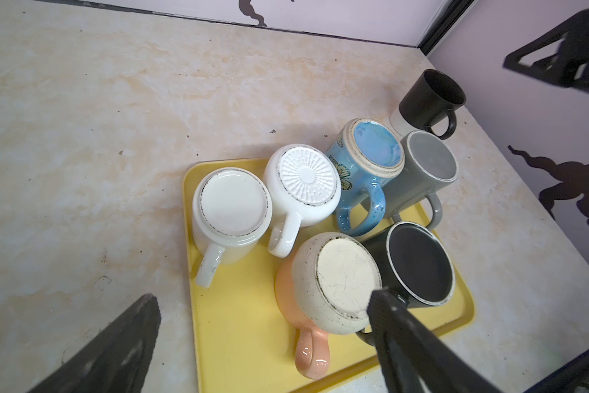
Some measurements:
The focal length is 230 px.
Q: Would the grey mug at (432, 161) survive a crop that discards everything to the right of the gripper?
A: no
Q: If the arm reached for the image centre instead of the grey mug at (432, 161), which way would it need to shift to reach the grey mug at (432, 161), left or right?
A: right
